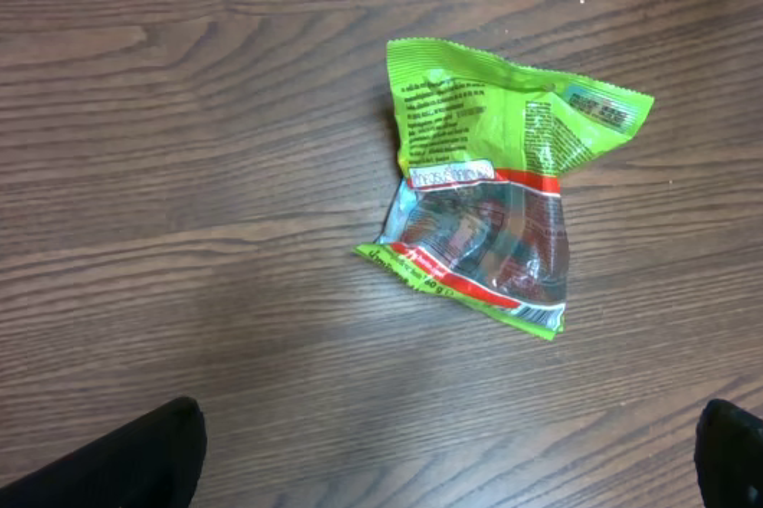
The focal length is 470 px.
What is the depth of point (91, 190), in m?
0.26
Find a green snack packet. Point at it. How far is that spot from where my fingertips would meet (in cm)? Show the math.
Where the fingertips would meet: at (439, 426), depth ≈ 9.5 cm
Green snack packet: at (504, 123), depth ≈ 24.7 cm
Ahead = object depth - fingertip depth = 24.7 - 9.5 = 15.2 cm
Right of the fingertips ≈ 3.3 cm
Down from the fingertips ≈ -10.7 cm
Distance = sqrt(ahead^2 + right^2 + down^2) = sqrt(15.2^2 + 3.3^2 + (-10.7)^2) = 18.9 cm
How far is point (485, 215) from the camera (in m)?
0.28
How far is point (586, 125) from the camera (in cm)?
24.4
